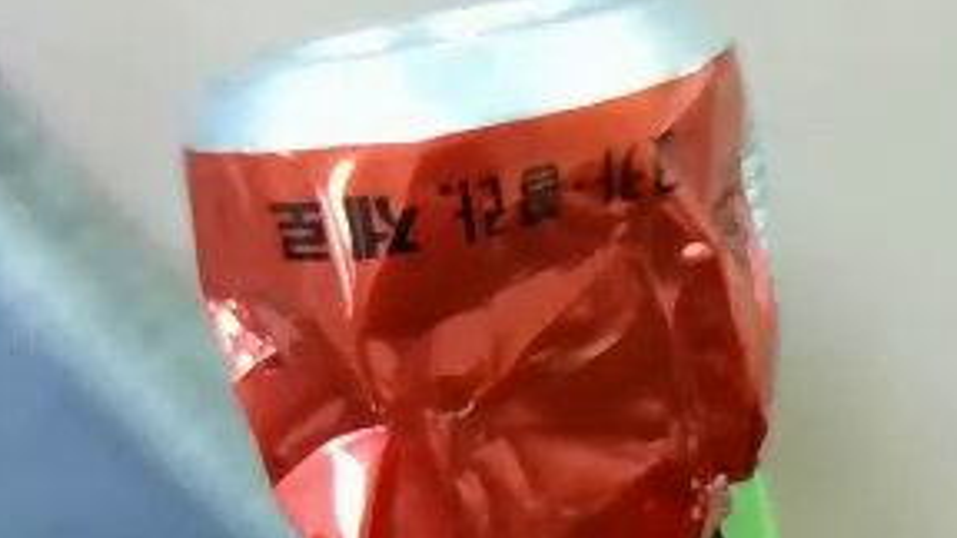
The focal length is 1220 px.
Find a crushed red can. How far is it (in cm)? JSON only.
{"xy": [483, 264], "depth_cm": 9.6}
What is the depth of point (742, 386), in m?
0.109
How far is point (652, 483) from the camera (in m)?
0.105
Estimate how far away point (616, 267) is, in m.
0.100
